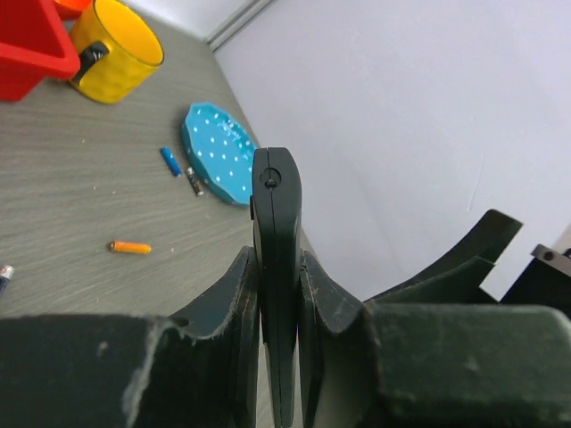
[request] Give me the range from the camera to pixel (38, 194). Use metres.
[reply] Pixel (38, 194) lies at roughly 0.307 metres from the camera.
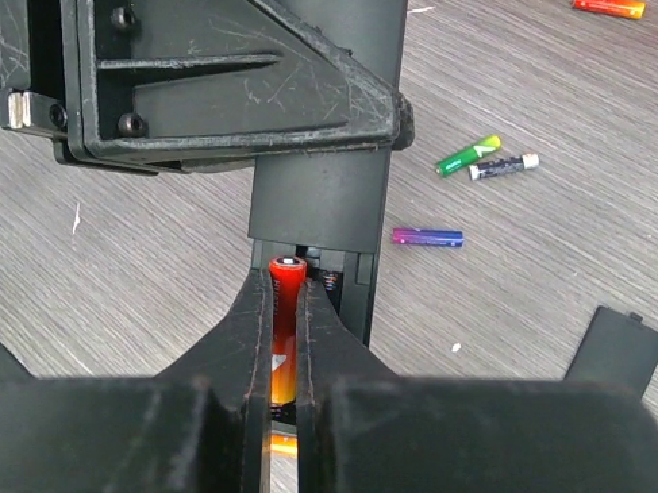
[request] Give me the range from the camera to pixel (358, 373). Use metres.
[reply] Pixel (358, 373) lies at roughly 0.084 metres from the camera.
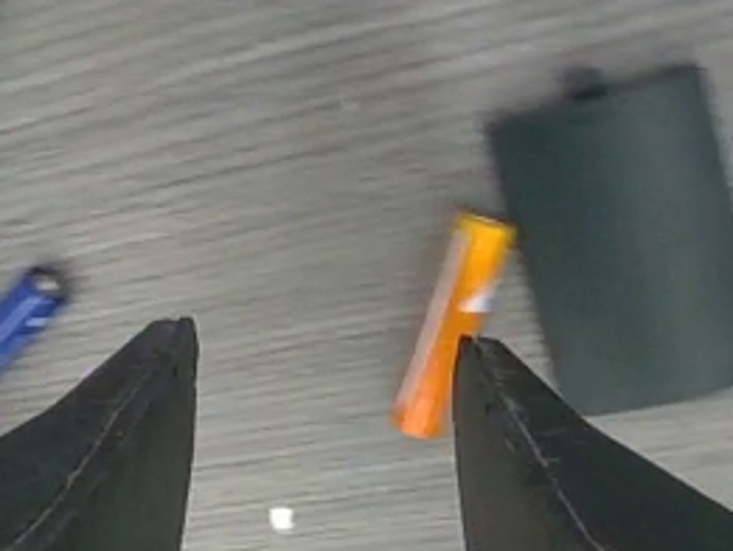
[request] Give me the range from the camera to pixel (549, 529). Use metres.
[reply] Pixel (549, 529) lies at roughly 0.087 metres from the camera.
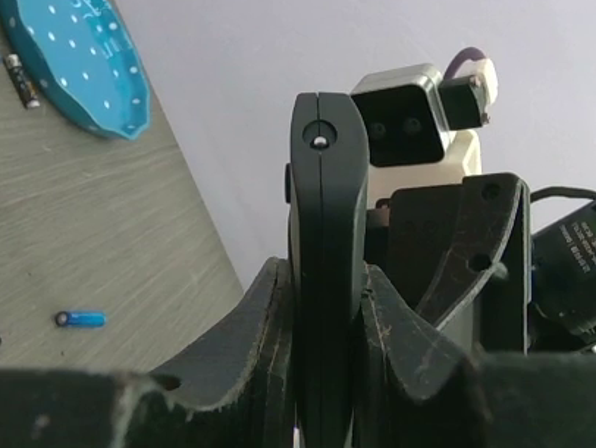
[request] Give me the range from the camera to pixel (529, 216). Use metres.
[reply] Pixel (529, 216) lies at roughly 0.222 metres from the camera.
